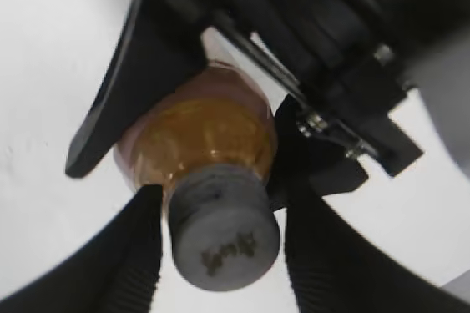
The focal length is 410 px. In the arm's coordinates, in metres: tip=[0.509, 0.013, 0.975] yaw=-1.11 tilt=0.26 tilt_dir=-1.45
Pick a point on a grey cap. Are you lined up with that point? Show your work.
Grey cap: pixel (224, 242)
Going straight down, the gripper lands at: (226, 216)
Offset right in the picture ≈ -0.005 m
Offset up in the picture ≈ 0.006 m (measured in the arm's xy plane; from this camera angle, the point appears below the landing spot)
Picture right, in the arm's axes = (cos(yaw), sin(yaw)) = (cos(-1.11), sin(-1.11)) = (0.445, -0.896)
Picture up, in the arm's axes = (-sin(yaw), cos(yaw)) = (0.896, 0.445)
Move = offset right × picture right + offset up × picture up = -0.005 × (0.445, -0.896) + 0.006 × (0.896, 0.445) = (0.003, 0.007) m
Target = tip + move = (0.509, 0.013) + (0.003, 0.007) = (0.512, 0.020) m
Distance to move = √(0.003² + 0.007²) = 0.008 m
Lined up (within 0.02 m)? 0.008 < 0.02, so yes
